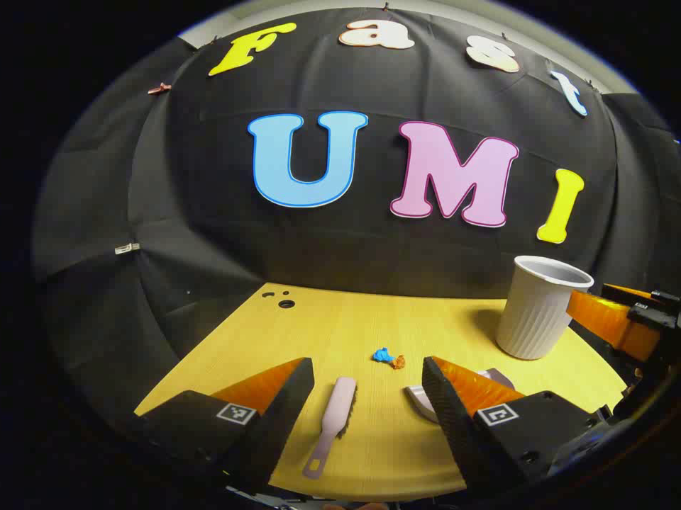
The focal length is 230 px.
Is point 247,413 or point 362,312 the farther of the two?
point 362,312

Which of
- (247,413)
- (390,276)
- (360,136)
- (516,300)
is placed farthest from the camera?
(390,276)

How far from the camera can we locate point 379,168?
0.577 meters

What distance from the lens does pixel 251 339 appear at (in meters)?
0.521

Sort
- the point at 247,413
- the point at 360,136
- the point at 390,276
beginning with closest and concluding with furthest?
the point at 247,413, the point at 360,136, the point at 390,276

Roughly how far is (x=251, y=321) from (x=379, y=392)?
419 millimetres

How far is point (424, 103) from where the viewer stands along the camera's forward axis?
46.6cm

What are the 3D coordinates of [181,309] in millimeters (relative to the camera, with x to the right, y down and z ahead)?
(-625, 234, 703)

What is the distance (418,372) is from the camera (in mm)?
411

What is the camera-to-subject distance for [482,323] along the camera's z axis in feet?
1.882

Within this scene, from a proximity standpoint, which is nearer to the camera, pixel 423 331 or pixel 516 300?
pixel 516 300

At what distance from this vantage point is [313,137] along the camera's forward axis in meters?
0.560

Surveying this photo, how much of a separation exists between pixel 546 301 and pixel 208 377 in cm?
74.1

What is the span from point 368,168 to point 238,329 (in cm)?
62.0

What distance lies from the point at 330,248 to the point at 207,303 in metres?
0.583

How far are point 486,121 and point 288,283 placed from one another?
0.917m

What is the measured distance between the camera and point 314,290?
2.702ft

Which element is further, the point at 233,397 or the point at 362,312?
the point at 362,312

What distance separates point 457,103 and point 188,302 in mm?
1203

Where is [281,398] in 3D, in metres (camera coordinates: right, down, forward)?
(-0.036, 0.093, 0.103)

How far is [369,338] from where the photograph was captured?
21.37 inches

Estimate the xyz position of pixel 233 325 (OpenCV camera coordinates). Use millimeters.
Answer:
(-315, 226, 575)

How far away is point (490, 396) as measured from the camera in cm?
8.0
